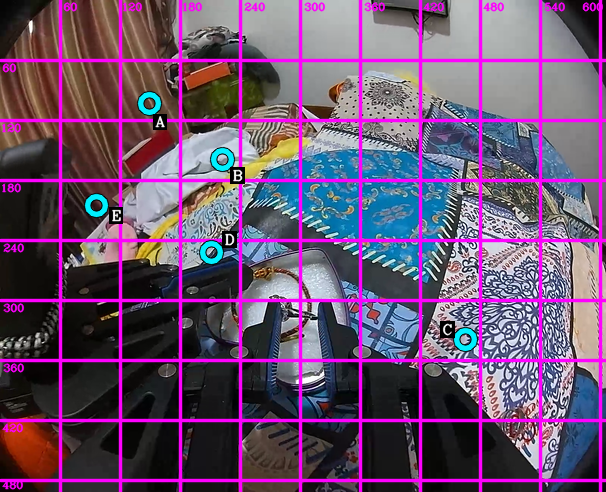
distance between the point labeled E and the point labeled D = 160.7 cm.
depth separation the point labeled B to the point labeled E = 52.3 cm.
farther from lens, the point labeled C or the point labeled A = The point labeled A.
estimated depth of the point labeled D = 25.0 cm.
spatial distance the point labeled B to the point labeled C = 70.4 cm.
